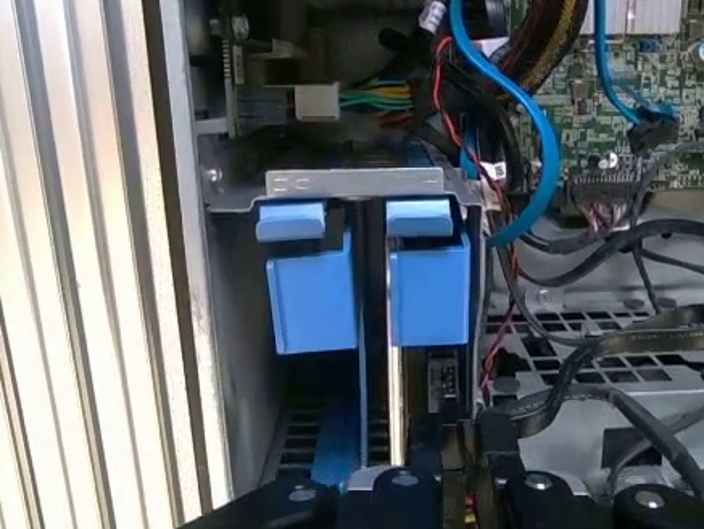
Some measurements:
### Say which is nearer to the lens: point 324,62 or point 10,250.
point 324,62

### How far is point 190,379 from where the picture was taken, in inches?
about 6.5 inches

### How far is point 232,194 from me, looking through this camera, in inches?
about 6.6 inches

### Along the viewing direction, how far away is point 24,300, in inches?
about 13.5 inches

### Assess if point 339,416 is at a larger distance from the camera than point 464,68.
yes

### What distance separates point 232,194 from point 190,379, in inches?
about 1.9 inches

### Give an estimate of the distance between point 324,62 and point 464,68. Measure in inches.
about 3.7 inches

